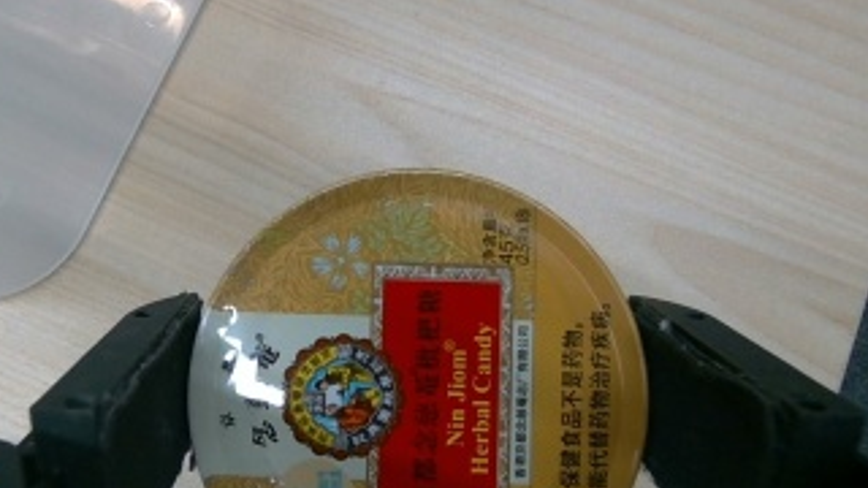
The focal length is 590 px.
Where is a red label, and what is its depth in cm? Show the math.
Location: (438, 473)
Edge pixels: (401, 400), (496, 402)
Size in pixels = √((496 − 401)² + (402 − 400)²) = 95 px
True size ≈ 1.2 cm
Distance = focal length × true size / size in pixels = 590 × 1.2 / 95 = 7.5 cm
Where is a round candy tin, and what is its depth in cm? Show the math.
Location: (419, 413)
Edge pixels: (191, 394), (644, 394)
Size in pixels = 644 − 191 = 453 px
True size ≈ 5.9 cm
Distance = focal length × true size / size in pixels = 590 × 5.9 / 453 = 7.7 cm
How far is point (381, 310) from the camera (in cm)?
7.7
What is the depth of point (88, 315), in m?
0.15
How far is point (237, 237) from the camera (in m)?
0.15
